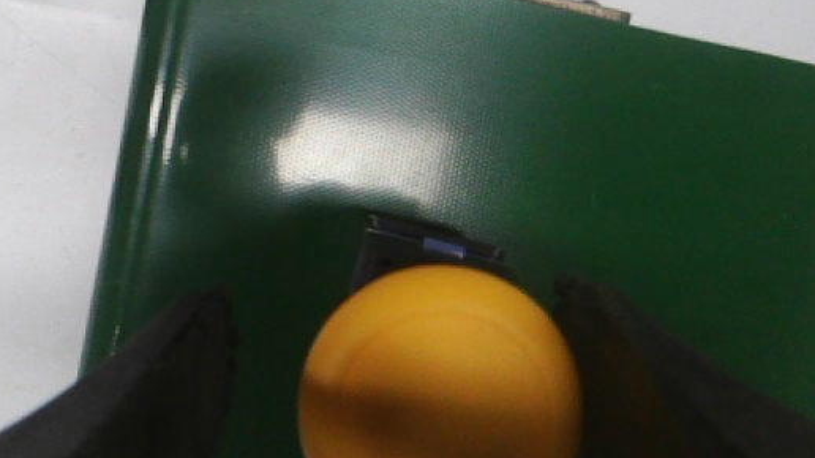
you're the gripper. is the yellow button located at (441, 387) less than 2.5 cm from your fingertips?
Yes
